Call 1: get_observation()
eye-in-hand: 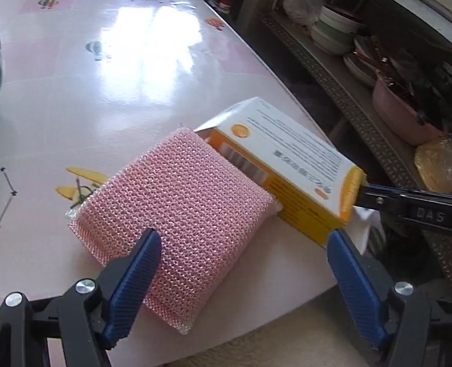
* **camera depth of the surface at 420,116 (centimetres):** 44.9
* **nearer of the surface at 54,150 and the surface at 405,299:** surface at 405,299
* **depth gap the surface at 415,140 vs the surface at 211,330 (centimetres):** 42.8
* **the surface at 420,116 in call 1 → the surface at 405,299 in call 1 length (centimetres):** 55.1
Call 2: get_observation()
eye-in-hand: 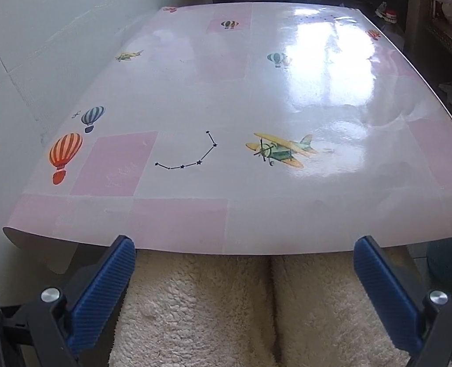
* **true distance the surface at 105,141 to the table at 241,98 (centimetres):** 18.2
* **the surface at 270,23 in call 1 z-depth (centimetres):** 89.9
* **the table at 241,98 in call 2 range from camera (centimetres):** 32.4
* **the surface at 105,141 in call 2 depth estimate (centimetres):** 32.2
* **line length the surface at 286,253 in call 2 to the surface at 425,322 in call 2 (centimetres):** 14.0
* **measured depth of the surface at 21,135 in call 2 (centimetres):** 34.9
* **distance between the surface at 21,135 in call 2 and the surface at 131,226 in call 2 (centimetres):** 29.8
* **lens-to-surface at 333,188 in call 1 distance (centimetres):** 18.4
